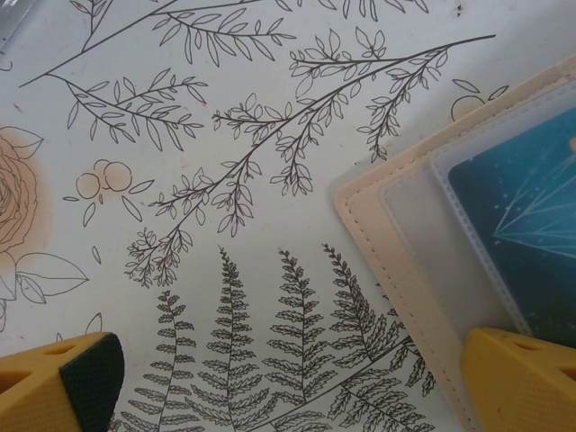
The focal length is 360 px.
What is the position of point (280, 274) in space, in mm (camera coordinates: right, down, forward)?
(-1, 17, 103)

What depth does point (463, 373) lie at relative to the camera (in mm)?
94

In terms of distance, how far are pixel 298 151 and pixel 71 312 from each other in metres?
0.089

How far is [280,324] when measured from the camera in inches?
4.10

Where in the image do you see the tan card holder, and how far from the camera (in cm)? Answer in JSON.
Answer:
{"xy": [405, 270], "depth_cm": 9.8}

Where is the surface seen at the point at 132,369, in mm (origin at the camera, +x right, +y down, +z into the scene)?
(-48, 49, 112)

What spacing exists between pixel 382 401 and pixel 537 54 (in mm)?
102

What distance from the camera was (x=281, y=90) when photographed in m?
0.100

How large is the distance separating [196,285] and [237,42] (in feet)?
0.237

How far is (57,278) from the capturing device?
0.114m

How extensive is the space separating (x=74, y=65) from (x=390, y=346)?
0.416ft

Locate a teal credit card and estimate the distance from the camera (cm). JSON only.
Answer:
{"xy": [522, 216], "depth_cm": 8.6}

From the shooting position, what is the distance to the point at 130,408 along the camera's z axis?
0.370ft

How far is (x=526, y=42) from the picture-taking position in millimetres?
90

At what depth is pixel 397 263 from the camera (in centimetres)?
9.8

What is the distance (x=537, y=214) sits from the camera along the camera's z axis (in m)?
0.085

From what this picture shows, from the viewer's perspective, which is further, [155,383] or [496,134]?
[155,383]
